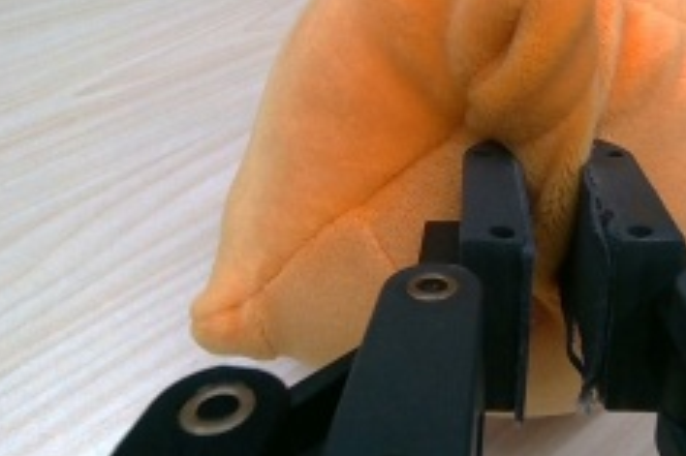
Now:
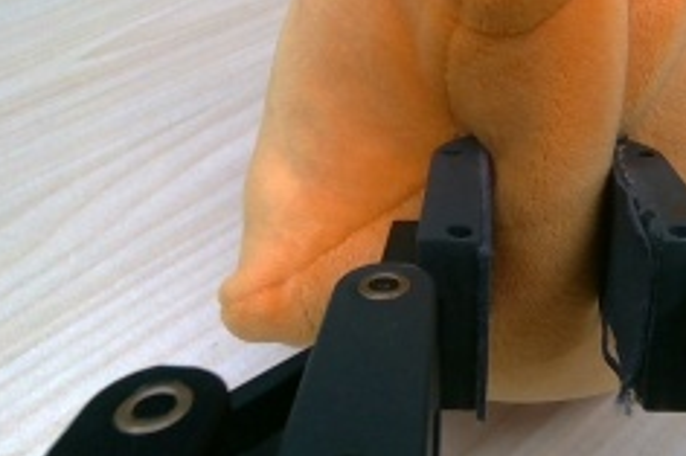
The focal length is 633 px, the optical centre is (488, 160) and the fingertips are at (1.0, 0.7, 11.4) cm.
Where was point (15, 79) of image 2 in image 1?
[14, 114]
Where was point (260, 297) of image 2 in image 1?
[221, 318]
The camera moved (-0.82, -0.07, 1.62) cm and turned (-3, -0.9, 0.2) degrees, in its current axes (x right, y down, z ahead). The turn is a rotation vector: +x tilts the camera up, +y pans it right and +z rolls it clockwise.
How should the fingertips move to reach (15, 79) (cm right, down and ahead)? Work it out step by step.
Match in image 1: (14, 114)
Lens distortion: small, but the parallax is too slight for a reliable depth
Depth ~ 22.9 cm
Right of the camera ~ -17.3 cm
Down from the camera ~ -2.9 cm
Offset = (right, down, depth) - fingertips = (-17.3, -2.9, 22.9) - (1.0, 0.7, 11.4) = (-18.3, -3.6, 11.5) cm
If I closed now, would that point be between the fingertips? no
